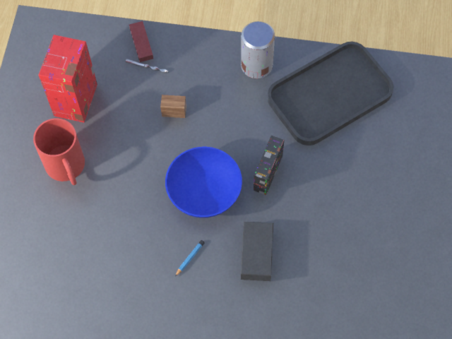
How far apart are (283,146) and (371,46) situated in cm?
120.5

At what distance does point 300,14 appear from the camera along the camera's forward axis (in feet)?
9.80

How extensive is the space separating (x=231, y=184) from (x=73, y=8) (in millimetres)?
1381

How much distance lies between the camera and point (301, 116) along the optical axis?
1.91 m

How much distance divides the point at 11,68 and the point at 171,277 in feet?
1.88

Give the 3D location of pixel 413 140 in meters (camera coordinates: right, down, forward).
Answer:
(0.376, -0.057, 1.887)

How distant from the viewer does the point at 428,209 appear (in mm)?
1826

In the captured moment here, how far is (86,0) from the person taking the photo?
301.8 centimetres

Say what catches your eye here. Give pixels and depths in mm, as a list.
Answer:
- tray (330,92): 1931 mm
- can (257,49): 1842 mm

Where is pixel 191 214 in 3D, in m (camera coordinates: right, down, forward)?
(-0.065, 0.085, 1.774)

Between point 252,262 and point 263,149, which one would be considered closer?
point 252,262

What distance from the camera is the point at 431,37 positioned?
9.673 ft

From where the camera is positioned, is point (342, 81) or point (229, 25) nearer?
point (342, 81)

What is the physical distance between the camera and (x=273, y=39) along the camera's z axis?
1.85 metres

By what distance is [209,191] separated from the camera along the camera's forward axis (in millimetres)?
1841

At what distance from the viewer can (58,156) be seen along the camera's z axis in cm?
175.6

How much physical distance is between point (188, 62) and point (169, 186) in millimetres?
298

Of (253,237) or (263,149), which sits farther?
(263,149)
